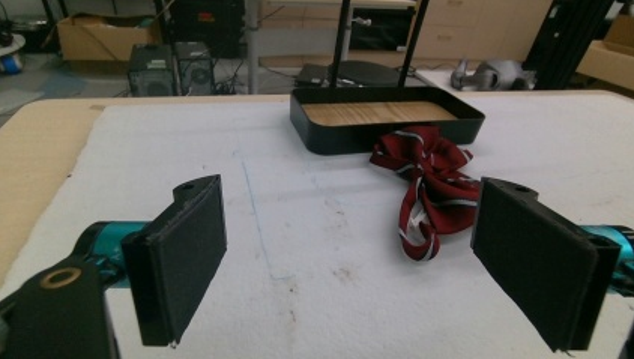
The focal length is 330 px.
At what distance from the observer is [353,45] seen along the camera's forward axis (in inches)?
110.97

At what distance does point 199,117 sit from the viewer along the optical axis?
0.345 m

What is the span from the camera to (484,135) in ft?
1.247

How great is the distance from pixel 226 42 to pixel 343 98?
2497mm

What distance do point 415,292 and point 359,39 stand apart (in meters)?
2.926

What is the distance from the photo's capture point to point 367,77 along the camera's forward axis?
123.7 centimetres

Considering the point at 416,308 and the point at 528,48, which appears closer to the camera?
the point at 416,308

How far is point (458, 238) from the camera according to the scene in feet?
0.766

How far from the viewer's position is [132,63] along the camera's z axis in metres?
1.297

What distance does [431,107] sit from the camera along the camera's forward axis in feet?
1.331

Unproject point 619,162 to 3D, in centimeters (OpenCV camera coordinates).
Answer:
(33.7, -1.8, 36.0)

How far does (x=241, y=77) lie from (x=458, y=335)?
225.1 centimetres

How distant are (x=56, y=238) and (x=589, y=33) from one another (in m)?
1.625

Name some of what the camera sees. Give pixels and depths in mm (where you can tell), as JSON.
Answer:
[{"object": "bow tie", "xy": [427, 185]}, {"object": "tray", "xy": [389, 129], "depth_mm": 311}]

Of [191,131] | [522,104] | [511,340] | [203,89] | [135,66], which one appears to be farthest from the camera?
[203,89]

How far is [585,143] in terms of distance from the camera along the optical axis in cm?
39.4

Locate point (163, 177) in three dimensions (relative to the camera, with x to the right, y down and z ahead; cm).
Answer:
(-12.1, -0.1, 25.5)

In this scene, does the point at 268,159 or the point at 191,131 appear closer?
the point at 268,159
